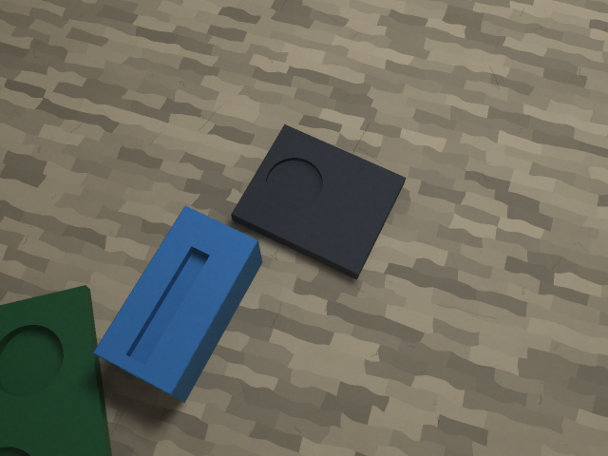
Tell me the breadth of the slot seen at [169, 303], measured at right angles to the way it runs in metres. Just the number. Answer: 0.011
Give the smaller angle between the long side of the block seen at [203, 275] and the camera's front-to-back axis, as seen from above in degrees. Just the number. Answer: 27
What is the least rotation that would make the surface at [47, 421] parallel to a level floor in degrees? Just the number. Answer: 0
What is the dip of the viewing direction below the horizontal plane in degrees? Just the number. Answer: 69
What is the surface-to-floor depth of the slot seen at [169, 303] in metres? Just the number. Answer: 0.007
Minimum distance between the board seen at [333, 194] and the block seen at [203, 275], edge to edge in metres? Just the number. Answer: 0.015
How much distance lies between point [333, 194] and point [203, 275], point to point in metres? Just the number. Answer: 0.095
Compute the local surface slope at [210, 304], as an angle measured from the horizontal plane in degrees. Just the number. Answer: 0
